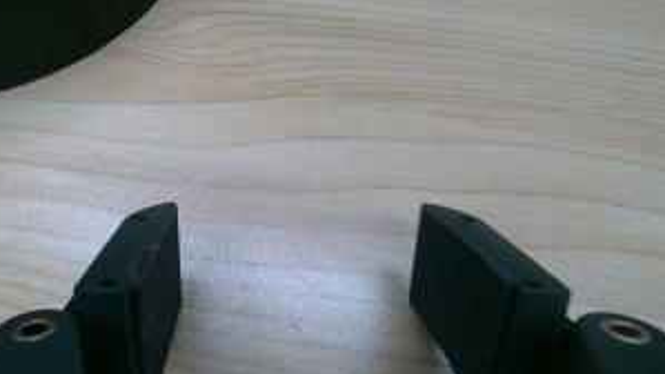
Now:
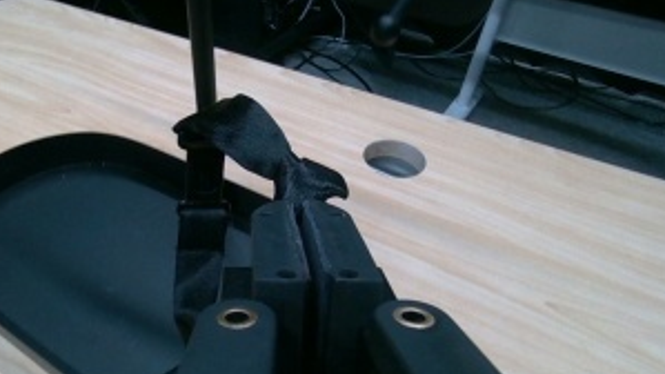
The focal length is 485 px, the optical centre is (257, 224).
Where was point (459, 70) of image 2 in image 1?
out of view
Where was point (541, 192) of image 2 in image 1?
out of view
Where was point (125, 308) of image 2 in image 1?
out of view
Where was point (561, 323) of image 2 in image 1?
out of view
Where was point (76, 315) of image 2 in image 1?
out of view
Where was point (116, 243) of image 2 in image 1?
out of view
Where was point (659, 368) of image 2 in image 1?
out of view
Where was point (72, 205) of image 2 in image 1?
out of view
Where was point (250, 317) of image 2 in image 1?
on the gripper
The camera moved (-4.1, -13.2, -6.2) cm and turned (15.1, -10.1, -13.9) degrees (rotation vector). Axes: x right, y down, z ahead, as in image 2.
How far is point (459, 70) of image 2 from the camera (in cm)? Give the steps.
In image 1: out of view, so can't triangulate
Depth: about 177.5 cm
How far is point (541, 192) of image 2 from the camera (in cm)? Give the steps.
In image 1: out of view, so can't triangulate
Depth: about 36.0 cm
